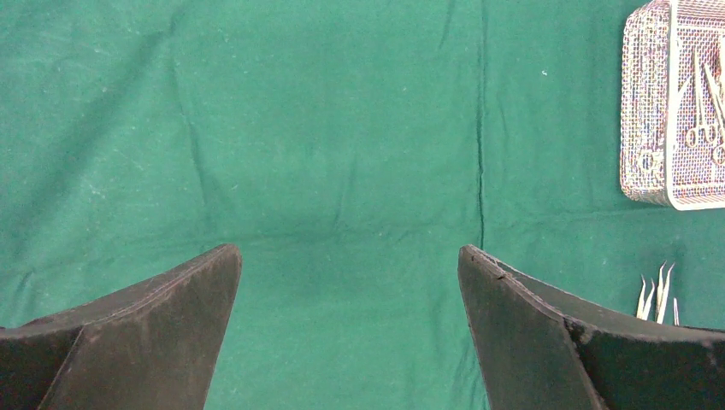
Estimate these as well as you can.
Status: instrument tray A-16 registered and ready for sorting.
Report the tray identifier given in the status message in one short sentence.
The tray identifier is A-16.
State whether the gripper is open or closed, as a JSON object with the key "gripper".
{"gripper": "open"}
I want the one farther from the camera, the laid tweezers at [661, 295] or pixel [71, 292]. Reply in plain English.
The laid tweezers at [661, 295].
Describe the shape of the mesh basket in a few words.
Rectangular with rounded corners
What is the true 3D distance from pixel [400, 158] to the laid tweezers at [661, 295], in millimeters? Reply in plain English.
Roughly 428 mm.
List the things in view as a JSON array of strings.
["green cloth", "mesh basket", "scissor-like instruments", "slender pointed metal tools", "gripper fingers"]
